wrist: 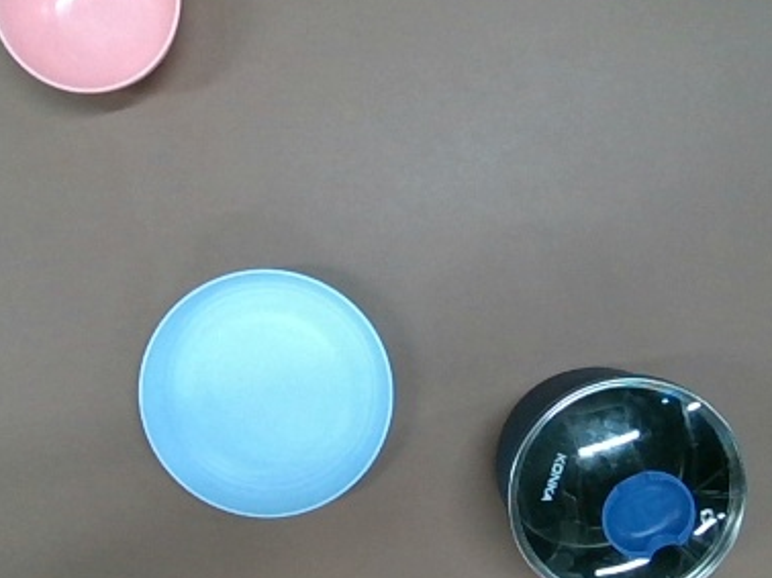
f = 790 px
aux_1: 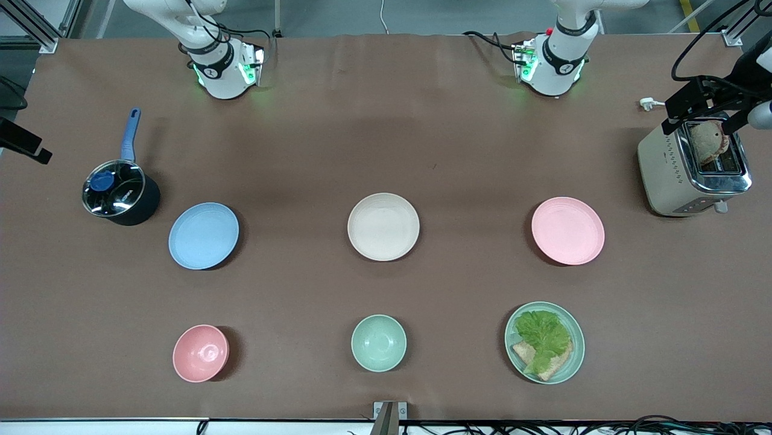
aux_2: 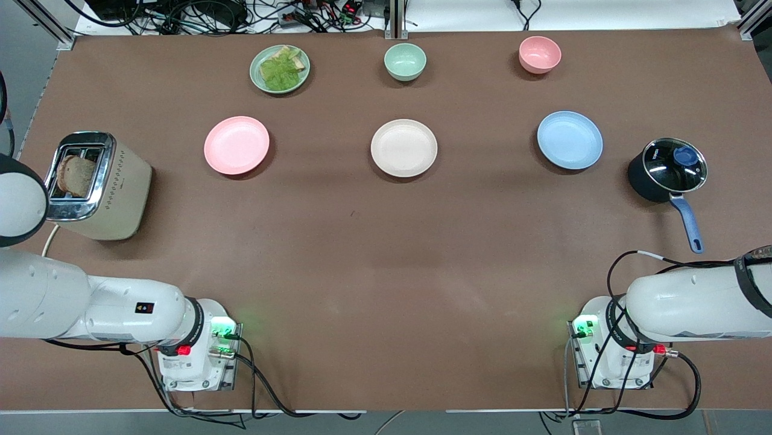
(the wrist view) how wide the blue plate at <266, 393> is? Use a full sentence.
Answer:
Width-wise, the blue plate at <266, 393> comes in at 199 millimeters.
